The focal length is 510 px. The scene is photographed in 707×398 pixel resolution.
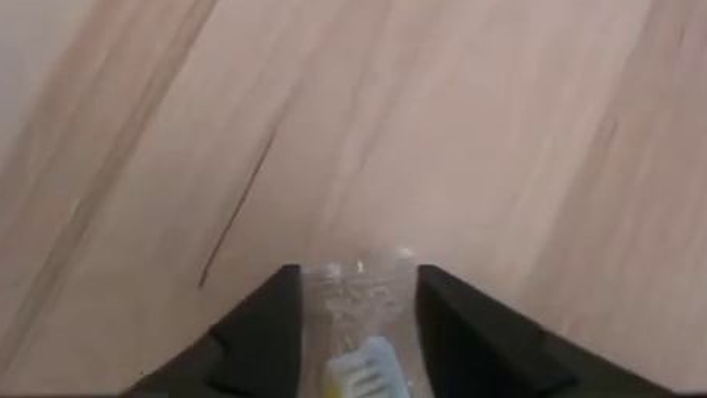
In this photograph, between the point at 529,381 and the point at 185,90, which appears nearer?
the point at 529,381

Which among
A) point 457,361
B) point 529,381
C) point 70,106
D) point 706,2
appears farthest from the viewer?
point 706,2

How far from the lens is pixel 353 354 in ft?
0.366

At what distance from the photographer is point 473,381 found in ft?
0.258

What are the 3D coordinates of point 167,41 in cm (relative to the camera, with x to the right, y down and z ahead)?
(-4.2, -3.5, 11.2)

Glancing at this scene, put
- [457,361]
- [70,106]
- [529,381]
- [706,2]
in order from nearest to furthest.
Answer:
[529,381], [457,361], [70,106], [706,2]

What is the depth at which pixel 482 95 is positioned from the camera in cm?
12.1

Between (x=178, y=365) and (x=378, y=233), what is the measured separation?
2.38 inches

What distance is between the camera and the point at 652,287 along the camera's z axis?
123mm

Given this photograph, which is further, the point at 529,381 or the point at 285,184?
the point at 285,184

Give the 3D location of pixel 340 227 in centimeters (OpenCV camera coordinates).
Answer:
(-0.3, 0.6, 11.4)

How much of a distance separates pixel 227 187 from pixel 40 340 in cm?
5.1

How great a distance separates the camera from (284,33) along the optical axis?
0.116m

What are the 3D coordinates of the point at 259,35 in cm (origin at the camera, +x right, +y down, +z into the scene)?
(-2.2, -3.7, 11.5)

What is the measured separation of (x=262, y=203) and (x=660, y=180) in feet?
0.308

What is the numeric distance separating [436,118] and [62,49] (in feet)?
0.280

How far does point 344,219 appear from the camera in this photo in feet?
0.373

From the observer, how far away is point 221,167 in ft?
0.364

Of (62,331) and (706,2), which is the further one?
(706,2)

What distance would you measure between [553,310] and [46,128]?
0.394 feet

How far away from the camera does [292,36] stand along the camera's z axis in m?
0.116

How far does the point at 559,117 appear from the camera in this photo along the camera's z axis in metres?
0.123
